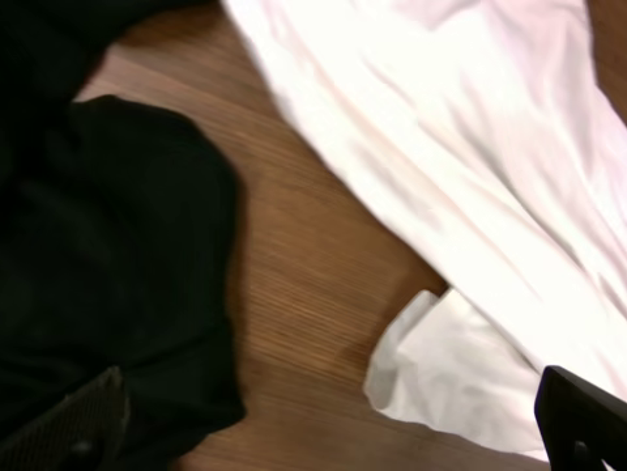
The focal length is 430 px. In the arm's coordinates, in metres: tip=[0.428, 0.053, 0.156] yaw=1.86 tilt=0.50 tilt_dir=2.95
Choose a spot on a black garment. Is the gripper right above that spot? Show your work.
Black garment: at (77, 194)
Spot straight below the gripper: (265, 287)
Gap right in the picture ≈ -0.095 m
Gap up in the picture ≈ 0.051 m
Picture right, in the arm's axes = (cos(yaw), sin(yaw)) = (cos(1.86), sin(1.86)) = (-0.285, 0.958)
Picture up, in the arm's axes = (-sin(yaw), cos(yaw)) = (-0.958, -0.285)
Move = gap right × picture right + gap up × picture up = -0.095 × (-0.285, 0.958) + 0.051 × (-0.958, -0.285) = (-0.022, -0.106) m
New position = tip + move = (0.428, 0.053) + (-0.022, -0.106) = (0.406, -0.053) m
Length of the move = √((-0.022)² + (-0.106)²) = 0.108 m
Lined up (within 0.02 m)? 0.108 ≥ 0.02, so no
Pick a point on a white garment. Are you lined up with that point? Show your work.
White garment: at (440, 97)
Spot straight below the gripper: (265, 287)
Gap right in the picture ≈ 0.107 m
Gap up in the picture ≈ 0.119 m
Picture right, in the arm's axes = (cos(yaw), sin(yaw)) = (cos(1.86), sin(1.86)) = (-0.285, 0.958)
Picture up, in the arm's axes = (-sin(yaw), cos(yaw)) = (-0.958, -0.285)
Move = gap right × picture right + gap up × picture up = 0.107 × (-0.285, 0.958) + 0.119 × (-0.958, -0.285) = (-0.144, 0.069) m
New position = tip + move = (0.428, 0.053) + (-0.144, 0.069) = (0.284, 0.122) m
Length of the move = √((-0.144)² + 0.069²) = 0.160 m
Lined up (within 0.02 m)? 0.160 ≥ 0.02, so no
